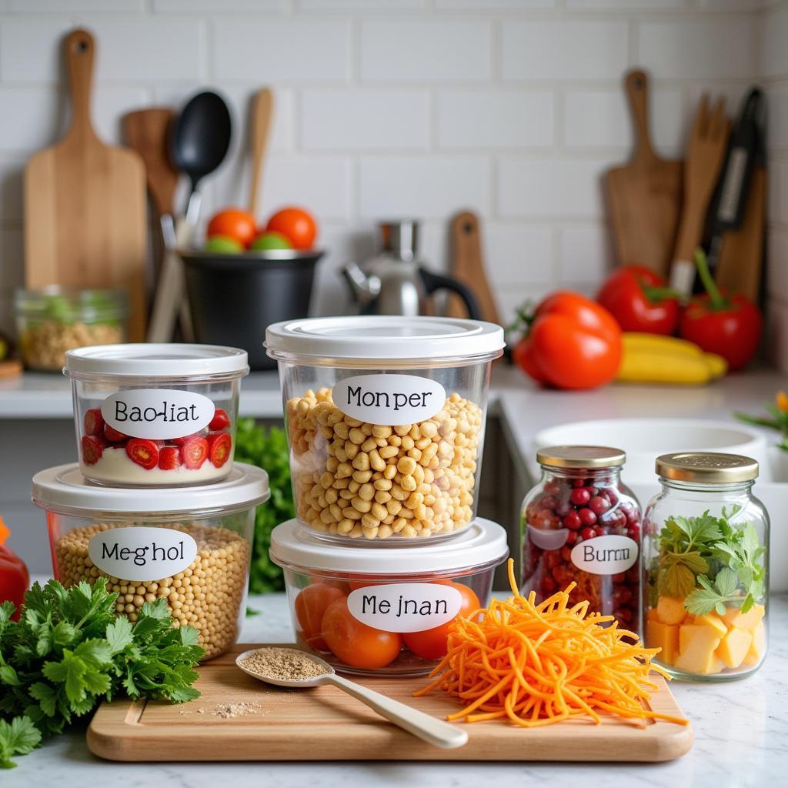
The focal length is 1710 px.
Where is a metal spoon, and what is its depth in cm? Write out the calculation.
Location: (371, 699)
Edge pixels: (238, 654), (467, 739)
Size in the image = sqrt((467 - 238)^2 + (739 - 654)^2) = 244 px
Real size: about 13.8 cm
Depth = focal length * real size / size in the image = 1710 * 13.8 / 244 = 96.7 cm
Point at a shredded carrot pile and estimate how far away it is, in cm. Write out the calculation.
Location: (544, 663)
Edge pixels: (447, 654), (662, 673)
Size in the image = sqrt((662 - 447)^2 + (673 - 654)^2) = 216 px
Real size: about 12.7 cm
Depth = focal length * real size / size in the image = 1710 * 12.7 / 216 = 100.5 cm
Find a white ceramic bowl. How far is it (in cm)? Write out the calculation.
Location: (653, 439)
Edge pixels: (535, 439), (764, 439)
Size in the image = 764 - 535 = 229 px
Real size: about 18.5 cm
Depth = focal length * real size / size in the image = 1710 * 18.5 / 229 = 138.1 cm
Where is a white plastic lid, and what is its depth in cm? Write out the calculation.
Location: (148, 500)
Edge pixels: (31, 495), (268, 493)
Size in the image = sqrt((268 - 31)^2 + (495 - 493)^2) = 237 px
Real size: about 15.0 cm
Depth = focal length * real size / size in the image = 1710 * 15.0 / 237 = 108.2 cm
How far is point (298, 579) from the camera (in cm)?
109.6
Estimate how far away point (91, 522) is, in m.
1.086
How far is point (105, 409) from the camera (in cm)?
108.7
